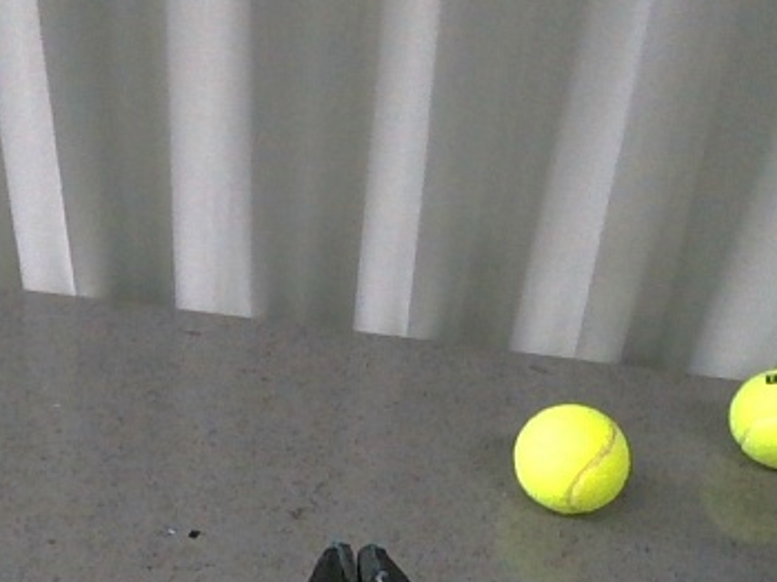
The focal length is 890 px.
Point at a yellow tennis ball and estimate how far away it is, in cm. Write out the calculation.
Pixel: (573, 449)
Edge pixels: (513, 458), (629, 458)
Size in pixels = 629 - 513 = 116 px
True size ≈ 6.6 cm
Distance from the camera = focal length * true size / size in pixels = 890 * 6.6 / 116 = 50.6 cm
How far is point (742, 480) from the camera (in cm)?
58.2
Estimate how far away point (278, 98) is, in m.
0.661
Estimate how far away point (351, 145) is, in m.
0.668
